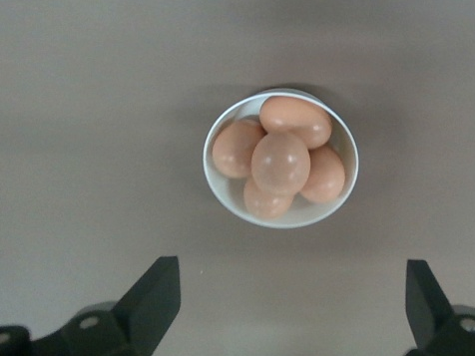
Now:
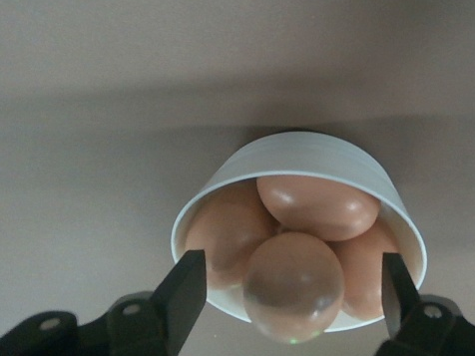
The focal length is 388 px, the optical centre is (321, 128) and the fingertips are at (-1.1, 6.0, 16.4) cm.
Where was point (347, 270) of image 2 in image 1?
[313, 171]
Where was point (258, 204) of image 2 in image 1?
[258, 130]
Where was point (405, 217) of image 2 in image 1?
[349, 134]
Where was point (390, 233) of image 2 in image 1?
[339, 156]
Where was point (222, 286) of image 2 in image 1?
[230, 175]
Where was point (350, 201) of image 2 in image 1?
[317, 121]
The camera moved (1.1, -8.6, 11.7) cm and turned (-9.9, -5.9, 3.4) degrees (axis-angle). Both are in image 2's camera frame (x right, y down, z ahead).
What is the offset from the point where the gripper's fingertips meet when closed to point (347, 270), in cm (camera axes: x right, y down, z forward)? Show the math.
Match in image 1: (313, 171)
Lens distortion: small
Corrected for the turn = (313, 171) rotated by (9.9, 5.9, -3.4) degrees = (354, 103)
Shift in y = 103 - 270 = -167 px
Pixels from centre = 103 - 128 = -25 px
Depth = (focal length * move down - pixels from centre * move ahead) / shift = (388 * (-8.6) - (-25) * 11.7) / (-167) = (-3336.8 - (-292.5)) / (-167) = -3044.3 / (-167) = 18.2 cm
Right of the camera = (x - centre x) * depth / focal length = (347 - 321) * 18.2 / 388 = 1.2 cm
Down from the camera = (y - centre y) * depth / focal length = (270 - 128) * 18.2 / 388 = 6.7 cm
From the fingertips = (right, down, depth) - fingertips = (1.2, 6.7, 18.2) - (-1.1, 6.0, 16.4) = (2.3, 0.7, 1.8) cm
Between the fingers? no
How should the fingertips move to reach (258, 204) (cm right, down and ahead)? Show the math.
Match in image 1: (258, 130)
Lens distortion: small
Corrected for the turn = (258, 130) rotated by (9.9, 5.9, -3.4) degrees = (296, 65)
Shift in y = 65 - 204 = -139 px
Pixels from centre = 65 - 128 = -63 px
Depth = (focal length * move down - pixels from centre * move ahead) / shift = (388 * (-8.6) - (-63) * 11.7) / (-139) = (-3336.8 - (-737.1)) / (-139) = -2599.7 / (-139) = 18.7 cm
Right of the camera = (x - centre x) * depth / focal length = (258 - 321) * 18.7 / 388 = -3.0 cm
Down from the camera = (y - centre y) * depth / focal length = (204 - 128) * 18.7 / 388 = 3.7 cm
From the fingertips = (right, down, depth) - fingertips = (-3.0, 3.7, 18.7) - (-1.1, 6.0, 16.4) = (-1.9, -2.3, 2.3) cm
Between the fingers? no
